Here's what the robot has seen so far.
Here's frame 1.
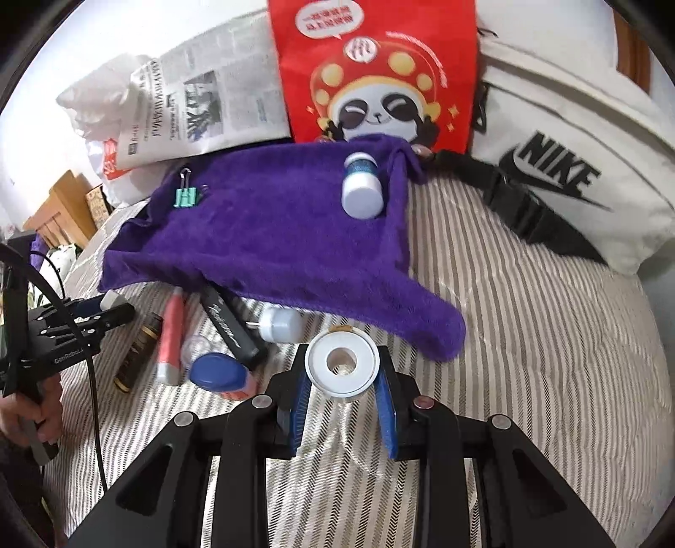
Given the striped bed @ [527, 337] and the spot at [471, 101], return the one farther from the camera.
It's the spot at [471, 101].
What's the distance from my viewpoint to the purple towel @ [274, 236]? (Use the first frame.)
Depth: 9.1 inches.
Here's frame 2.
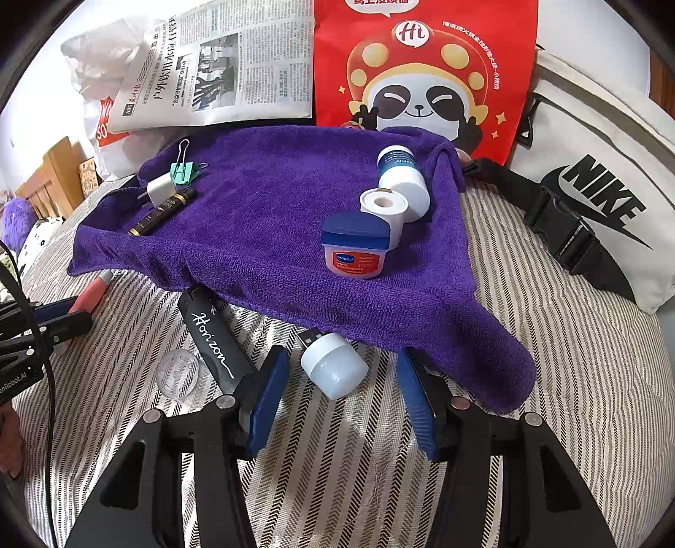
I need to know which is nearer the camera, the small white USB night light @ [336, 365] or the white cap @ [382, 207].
I'd say the small white USB night light.
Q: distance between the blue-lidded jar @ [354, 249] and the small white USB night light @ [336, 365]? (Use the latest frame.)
It's about 2.3 inches.
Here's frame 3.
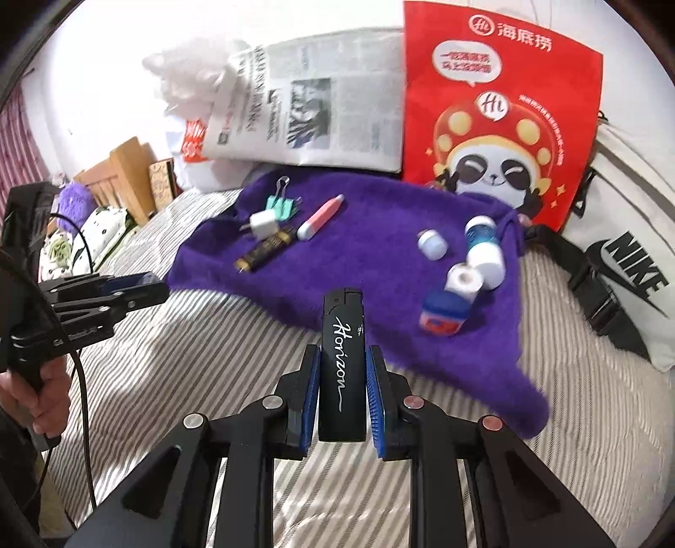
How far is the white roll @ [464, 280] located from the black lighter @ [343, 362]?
Around 5.1 inches.
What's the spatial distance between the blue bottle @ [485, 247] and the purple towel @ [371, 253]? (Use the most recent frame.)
About 4.4 inches, straight-line.
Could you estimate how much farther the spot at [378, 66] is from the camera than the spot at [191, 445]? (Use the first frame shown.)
6.0 inches.
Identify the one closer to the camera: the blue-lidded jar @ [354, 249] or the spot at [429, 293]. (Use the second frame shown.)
The spot at [429, 293], I think.
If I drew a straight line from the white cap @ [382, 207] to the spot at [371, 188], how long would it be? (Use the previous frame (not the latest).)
Estimated: 2.6 inches.
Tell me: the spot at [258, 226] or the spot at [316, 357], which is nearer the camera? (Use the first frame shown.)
Looks like the spot at [316, 357].
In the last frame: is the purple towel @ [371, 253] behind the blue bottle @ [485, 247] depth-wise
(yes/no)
yes
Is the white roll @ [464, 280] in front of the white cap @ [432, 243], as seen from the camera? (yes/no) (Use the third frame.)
yes
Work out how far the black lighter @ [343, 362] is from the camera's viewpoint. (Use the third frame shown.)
Close to 4.5 inches.
